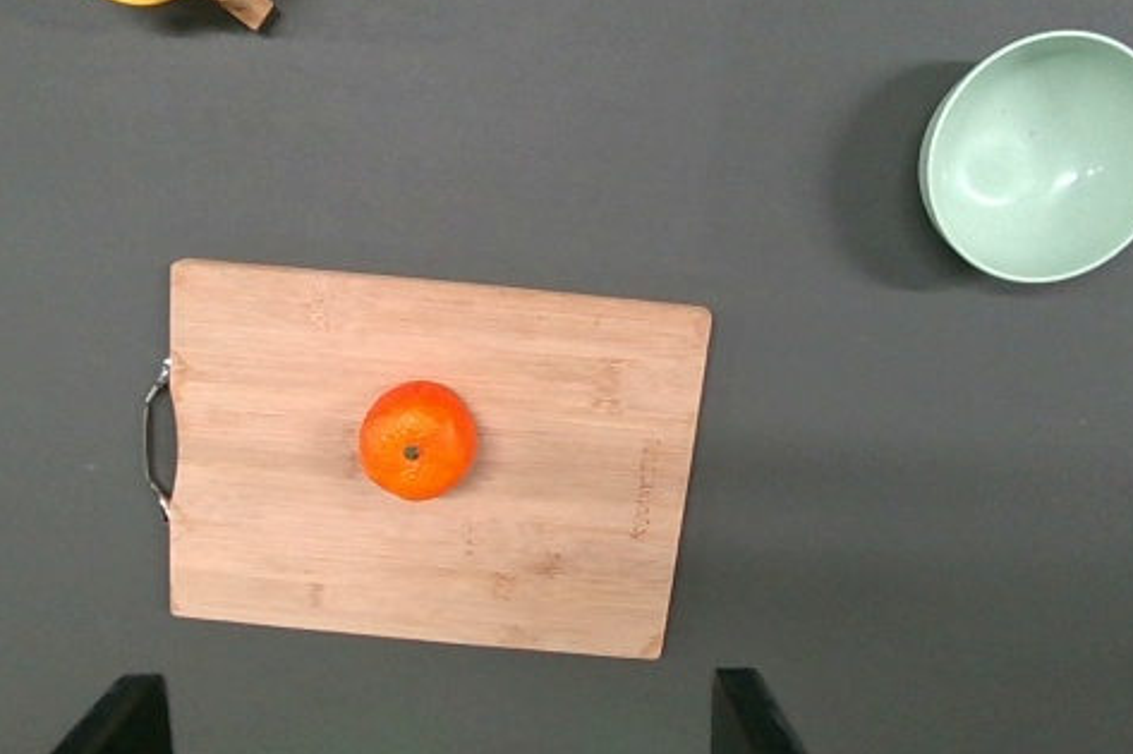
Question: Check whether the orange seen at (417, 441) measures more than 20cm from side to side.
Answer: No.

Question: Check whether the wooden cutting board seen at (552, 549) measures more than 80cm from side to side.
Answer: No.

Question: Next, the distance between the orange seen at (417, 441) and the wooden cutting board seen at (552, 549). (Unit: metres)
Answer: 0.132

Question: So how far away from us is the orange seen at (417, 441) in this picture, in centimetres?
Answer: 52.7

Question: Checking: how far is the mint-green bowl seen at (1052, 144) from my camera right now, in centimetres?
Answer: 53.7

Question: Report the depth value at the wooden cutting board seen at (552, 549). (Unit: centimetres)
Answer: 60.1

